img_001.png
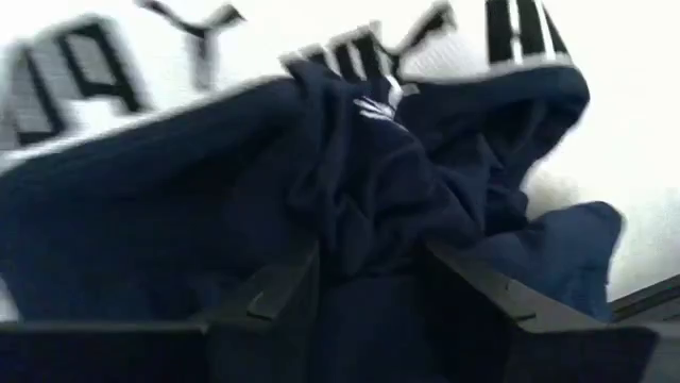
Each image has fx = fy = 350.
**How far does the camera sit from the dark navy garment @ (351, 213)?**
9.7 centimetres

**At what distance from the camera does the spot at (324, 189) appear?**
9.3 centimetres

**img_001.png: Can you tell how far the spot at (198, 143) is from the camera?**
8.4 centimetres

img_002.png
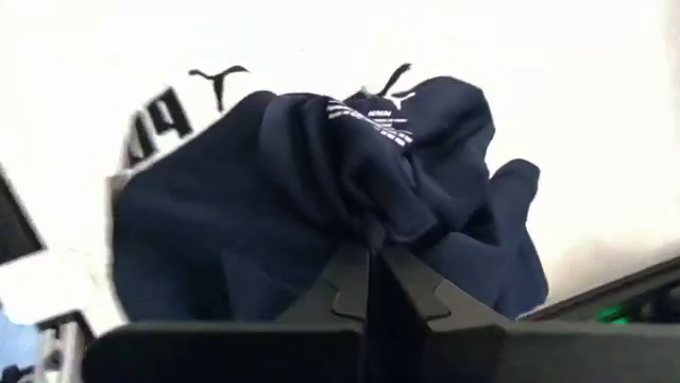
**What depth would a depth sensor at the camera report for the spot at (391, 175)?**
9.7 centimetres

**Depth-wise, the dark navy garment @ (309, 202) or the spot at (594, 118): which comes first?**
the dark navy garment @ (309, 202)

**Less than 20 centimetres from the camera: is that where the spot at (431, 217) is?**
yes

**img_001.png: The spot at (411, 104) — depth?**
11.2 centimetres

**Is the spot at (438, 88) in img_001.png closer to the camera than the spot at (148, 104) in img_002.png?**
yes

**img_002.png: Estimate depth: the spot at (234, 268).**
10.8 centimetres

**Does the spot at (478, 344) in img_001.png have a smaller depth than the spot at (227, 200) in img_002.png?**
yes

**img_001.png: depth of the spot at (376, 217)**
10.0 centimetres

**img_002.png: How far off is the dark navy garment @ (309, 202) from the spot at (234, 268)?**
3.2 centimetres

